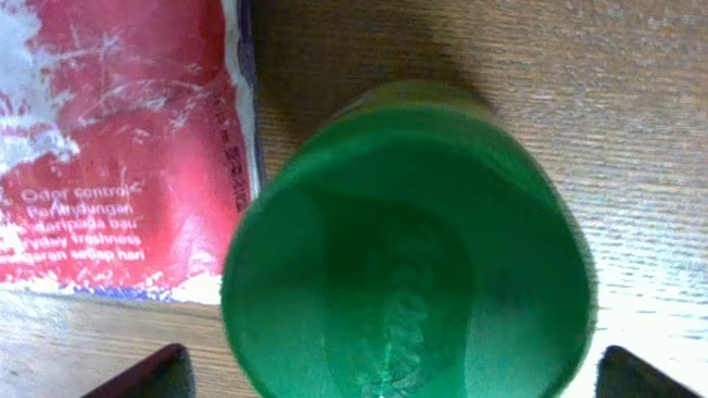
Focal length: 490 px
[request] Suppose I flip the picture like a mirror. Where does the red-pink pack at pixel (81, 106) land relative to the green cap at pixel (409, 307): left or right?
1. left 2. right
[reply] 2
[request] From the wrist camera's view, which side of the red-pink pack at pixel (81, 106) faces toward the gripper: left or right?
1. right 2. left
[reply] 1
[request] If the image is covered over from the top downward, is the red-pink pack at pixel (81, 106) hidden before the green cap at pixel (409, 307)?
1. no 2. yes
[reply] 2
